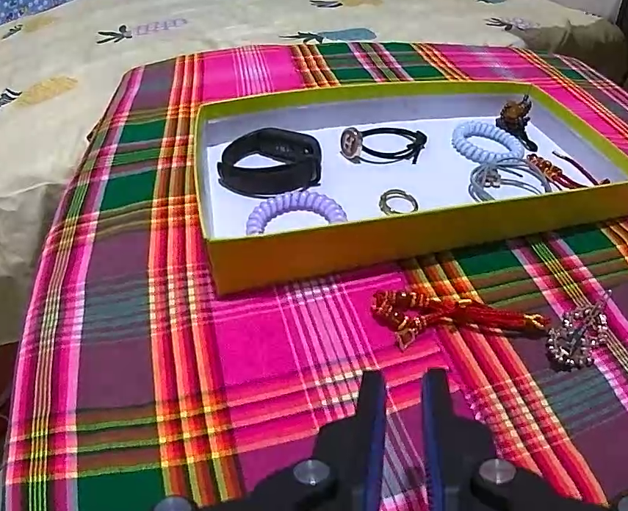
When you look at this photo, can you tell me which of the two, the surface at (474, 379) or the surface at (488, 296), is positioned farther away from the camera that took it? Tell me briefly. Answer: Looks like the surface at (488, 296).
Please give distance of the surface at (307, 7) from the surface at (501, 317). Tell me briefly. Answer: Somewhere around 0.949 m.
From this vantage point, how far off is the surface at (281, 233)? Tell me briefly. Answer: Somewhere near 0.198 m.
